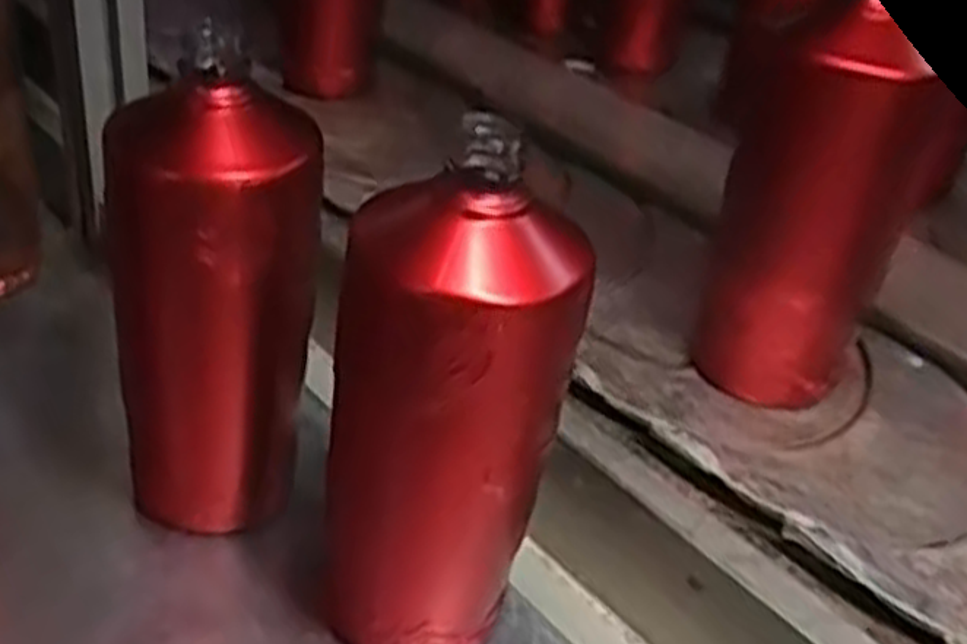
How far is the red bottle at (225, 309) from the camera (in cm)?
46.8
